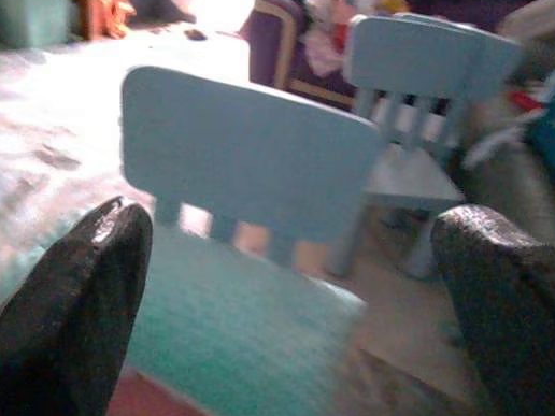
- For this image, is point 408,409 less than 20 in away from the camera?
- no
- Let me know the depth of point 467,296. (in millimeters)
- Depth: 91 mm.
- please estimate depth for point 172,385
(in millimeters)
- Close to 461 mm.
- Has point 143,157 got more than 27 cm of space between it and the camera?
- yes
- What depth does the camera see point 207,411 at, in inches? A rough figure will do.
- I'd estimate 18 in.
